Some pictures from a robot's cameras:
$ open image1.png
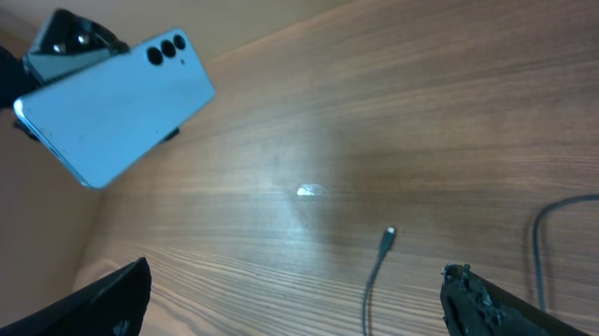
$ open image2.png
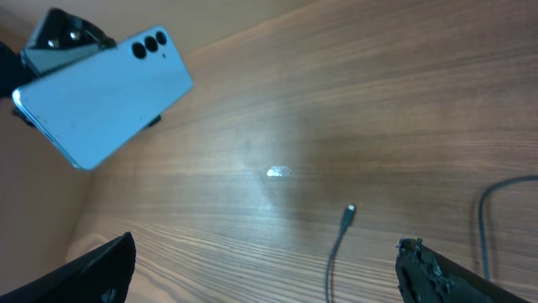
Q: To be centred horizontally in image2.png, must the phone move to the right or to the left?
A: Right
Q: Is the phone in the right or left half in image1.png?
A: Left
